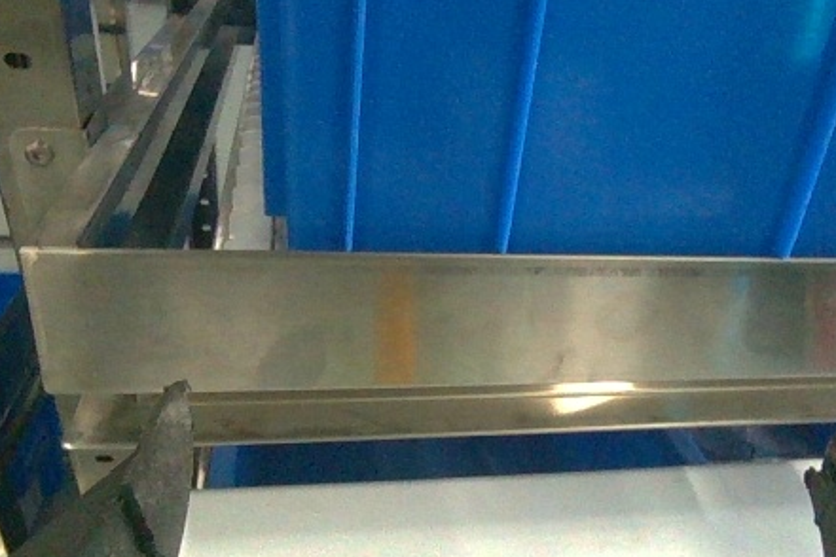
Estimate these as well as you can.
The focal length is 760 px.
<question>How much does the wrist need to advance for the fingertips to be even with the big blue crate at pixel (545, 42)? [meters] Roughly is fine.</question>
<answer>It's 0.22 meters.</answer>
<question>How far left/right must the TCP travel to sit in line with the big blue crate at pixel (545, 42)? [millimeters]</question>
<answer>For the big blue crate at pixel (545, 42): 37 millimeters to the right.</answer>
